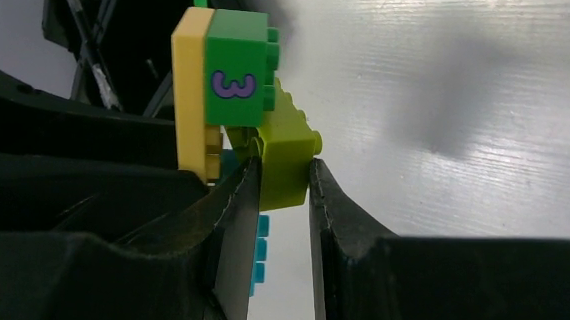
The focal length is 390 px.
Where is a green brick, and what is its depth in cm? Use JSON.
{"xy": [239, 59], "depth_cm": 12.6}
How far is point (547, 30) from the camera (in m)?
0.194
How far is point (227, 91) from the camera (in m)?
0.130
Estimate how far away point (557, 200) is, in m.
0.204
